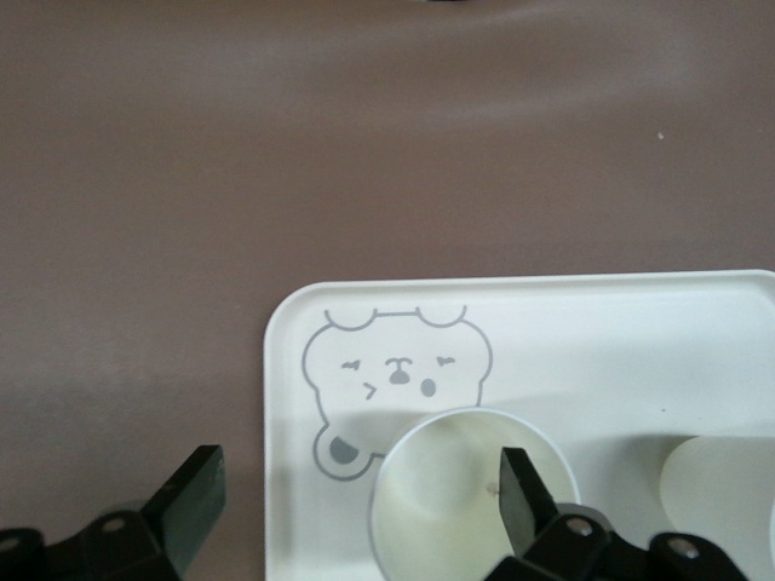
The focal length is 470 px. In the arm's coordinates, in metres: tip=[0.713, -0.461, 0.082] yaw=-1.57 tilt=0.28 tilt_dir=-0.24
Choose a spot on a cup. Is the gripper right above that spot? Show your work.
Cup: pixel (434, 517)
Where the gripper would land: (361, 443)
Error right in the picture ≈ 0.037 m
Error up in the picture ≈ -0.037 m
Picture right, in the arm's axes = (cos(yaw), sin(yaw)) = (cos(-1.57), sin(-1.57)) = (0.001, -1.000)
Picture up, in the arm's axes = (-sin(yaw), cos(yaw)) = (1.000, 0.001)
Move = error right * picture right + error up * picture up = 0.037 * (0.001, -1.000) + (-0.037) * (1.000, 0.001) = (-0.037, -0.037) m
Goal = tip + move = (0.713, -0.461) + (-0.037, -0.037) = (0.676, -0.498) m
Distance to move = sqrt((-0.037)^2 + (-0.037)^2) = 0.052 m
Lined up (within 0.02 m)? 0.052 >= 0.02, so no
